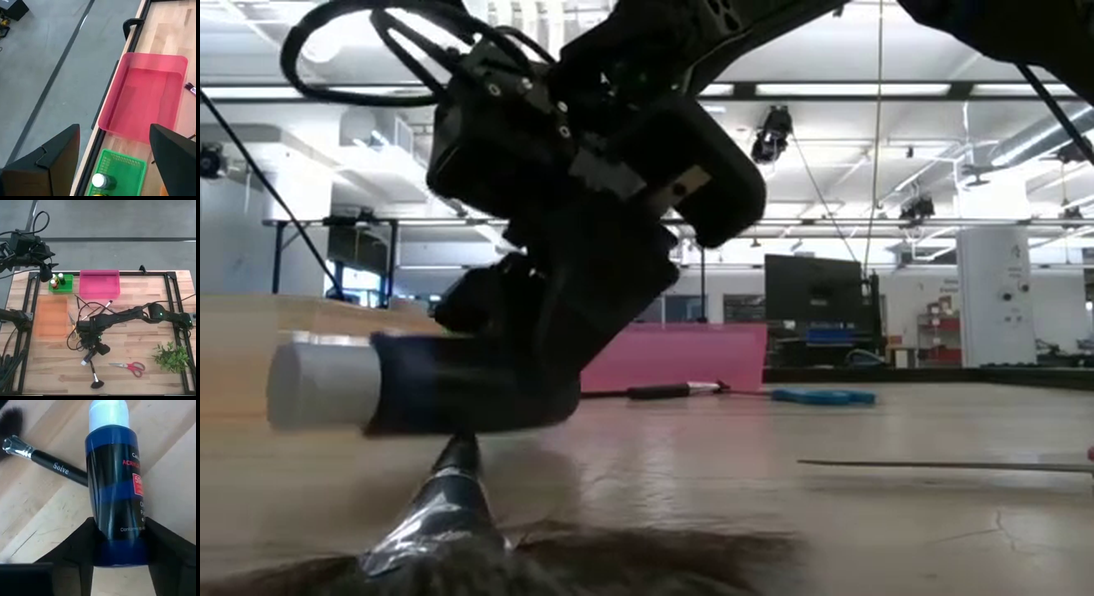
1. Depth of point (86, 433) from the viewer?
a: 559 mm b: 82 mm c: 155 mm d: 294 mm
c
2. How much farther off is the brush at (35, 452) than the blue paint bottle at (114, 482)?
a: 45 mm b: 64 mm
b
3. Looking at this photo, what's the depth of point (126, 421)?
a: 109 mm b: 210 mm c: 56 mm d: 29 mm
a
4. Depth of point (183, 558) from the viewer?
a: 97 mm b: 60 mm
b
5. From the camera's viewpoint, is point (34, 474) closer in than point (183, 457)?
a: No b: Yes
a
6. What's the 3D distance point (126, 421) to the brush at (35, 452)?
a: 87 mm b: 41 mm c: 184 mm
a
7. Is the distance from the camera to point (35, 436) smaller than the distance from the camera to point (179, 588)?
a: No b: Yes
a
